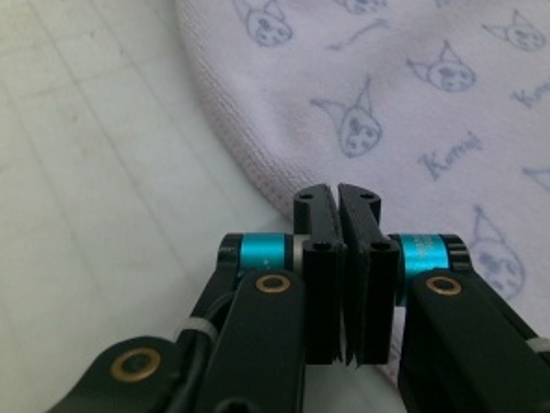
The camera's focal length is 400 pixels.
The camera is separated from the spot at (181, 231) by 11.3 cm.
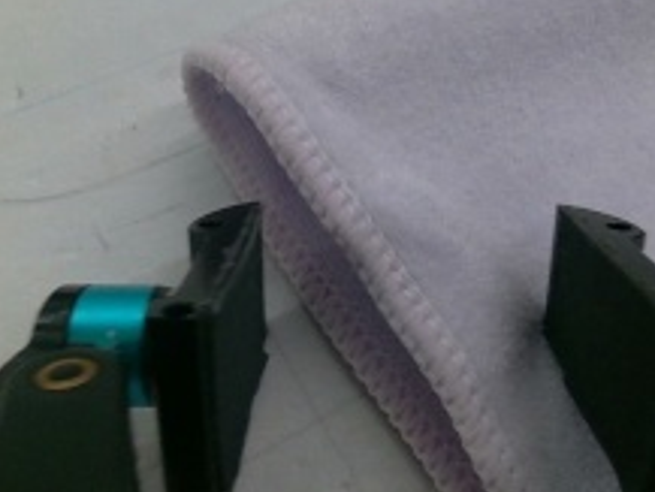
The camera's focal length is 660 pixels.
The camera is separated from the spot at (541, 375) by 9.0 cm.
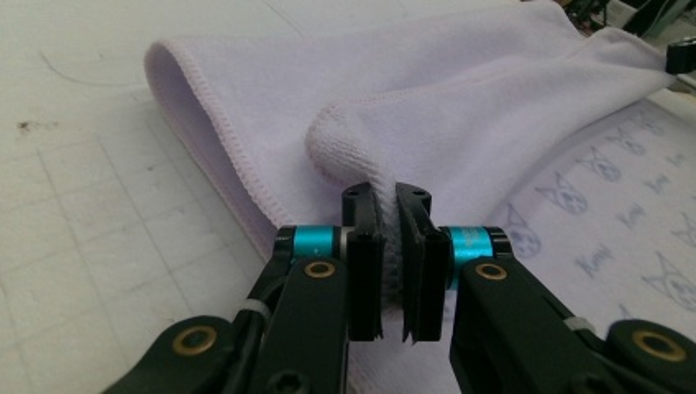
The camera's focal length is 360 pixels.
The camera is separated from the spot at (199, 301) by 11.3 cm.
